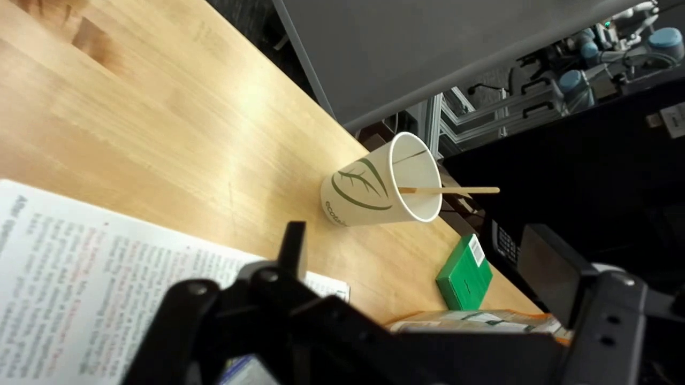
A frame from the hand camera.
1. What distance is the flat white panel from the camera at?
about 25.6 cm
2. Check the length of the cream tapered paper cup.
about 12.4 cm
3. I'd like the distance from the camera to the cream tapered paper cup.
about 38.1 cm
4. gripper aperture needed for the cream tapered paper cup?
about 7.4 cm
